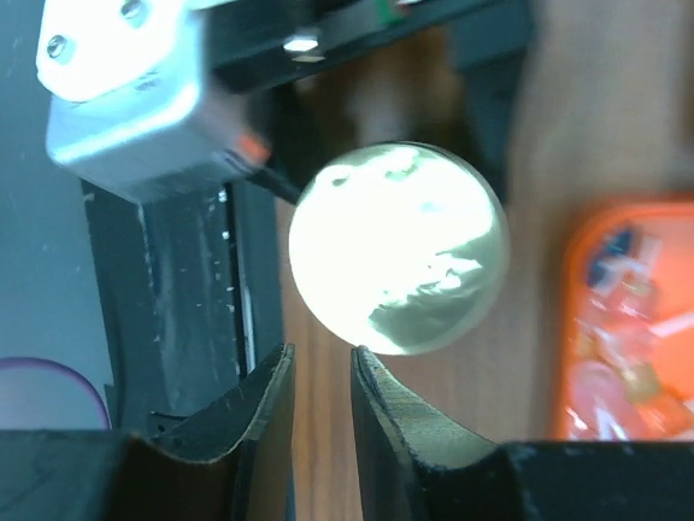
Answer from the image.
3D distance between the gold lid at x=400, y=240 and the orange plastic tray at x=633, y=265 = 11.2 cm
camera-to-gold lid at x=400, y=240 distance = 17.9 cm
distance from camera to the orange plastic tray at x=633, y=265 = 20.8 cm
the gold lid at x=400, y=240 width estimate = 8.4 cm
